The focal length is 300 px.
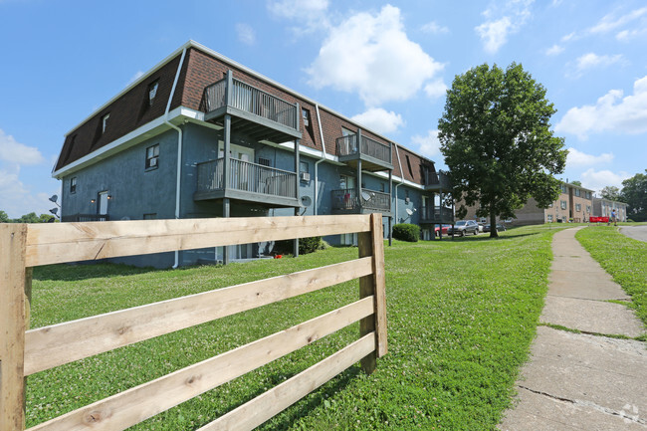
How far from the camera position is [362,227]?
2.81 meters

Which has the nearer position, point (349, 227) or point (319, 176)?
point (349, 227)

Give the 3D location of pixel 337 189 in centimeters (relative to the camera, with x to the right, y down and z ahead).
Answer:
(82, -148, 1734)

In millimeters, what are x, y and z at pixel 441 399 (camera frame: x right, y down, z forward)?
(932, 1454, 2402)

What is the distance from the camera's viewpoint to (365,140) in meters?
17.4

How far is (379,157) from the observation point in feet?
60.8

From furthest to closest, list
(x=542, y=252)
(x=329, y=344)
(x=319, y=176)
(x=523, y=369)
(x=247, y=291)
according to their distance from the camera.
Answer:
(x=319, y=176)
(x=542, y=252)
(x=329, y=344)
(x=523, y=369)
(x=247, y=291)

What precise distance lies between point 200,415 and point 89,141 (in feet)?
63.6

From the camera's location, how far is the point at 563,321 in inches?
154

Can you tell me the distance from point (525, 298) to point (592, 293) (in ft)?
4.24

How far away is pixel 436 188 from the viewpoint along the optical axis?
85.6ft

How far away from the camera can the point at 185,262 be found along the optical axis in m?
11.1

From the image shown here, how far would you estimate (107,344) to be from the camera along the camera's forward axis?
132 cm

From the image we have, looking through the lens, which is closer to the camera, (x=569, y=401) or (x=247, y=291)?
(x=247, y=291)

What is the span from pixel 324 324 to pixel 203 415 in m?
1.19

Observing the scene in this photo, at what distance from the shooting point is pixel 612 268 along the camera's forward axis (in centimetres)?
643

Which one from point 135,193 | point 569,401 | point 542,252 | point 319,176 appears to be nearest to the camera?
point 569,401

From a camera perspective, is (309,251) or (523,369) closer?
(523,369)

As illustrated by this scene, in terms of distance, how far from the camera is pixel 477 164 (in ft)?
77.9

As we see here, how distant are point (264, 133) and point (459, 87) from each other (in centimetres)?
2135

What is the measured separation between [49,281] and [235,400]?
971cm

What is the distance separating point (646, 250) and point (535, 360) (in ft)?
27.8

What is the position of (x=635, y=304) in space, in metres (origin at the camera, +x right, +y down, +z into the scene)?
(4.38, 1.24, 4.27)
